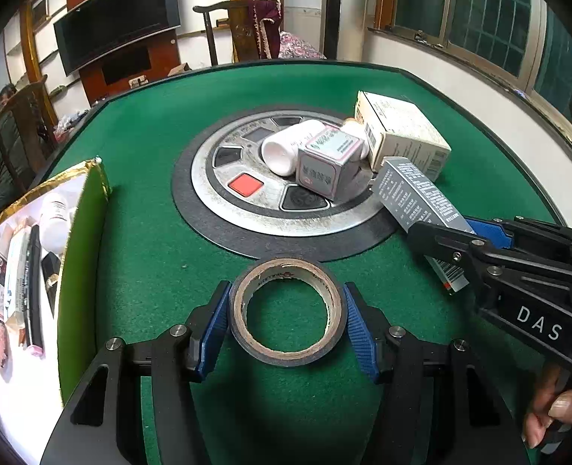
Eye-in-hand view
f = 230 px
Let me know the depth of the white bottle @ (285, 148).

Around 15.9 cm.

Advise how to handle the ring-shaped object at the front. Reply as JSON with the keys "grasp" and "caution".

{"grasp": "hold it by its outer rim from opposite sides", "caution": "squeeze only gently so that it keeps its round shape"}

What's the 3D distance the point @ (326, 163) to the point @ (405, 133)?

Around 8.0 cm.

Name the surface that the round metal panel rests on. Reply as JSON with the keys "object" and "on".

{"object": "round metal panel", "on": "green tabletop"}

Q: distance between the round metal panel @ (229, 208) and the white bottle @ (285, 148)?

Around 6.0 cm.

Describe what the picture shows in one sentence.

Two black grippers work over a green table, one holding a ring and the other a small printed box, with more boxes and a white bottle on a round metal panel and a container of assorted items at the left.

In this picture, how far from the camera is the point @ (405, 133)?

Around 15.8 cm.

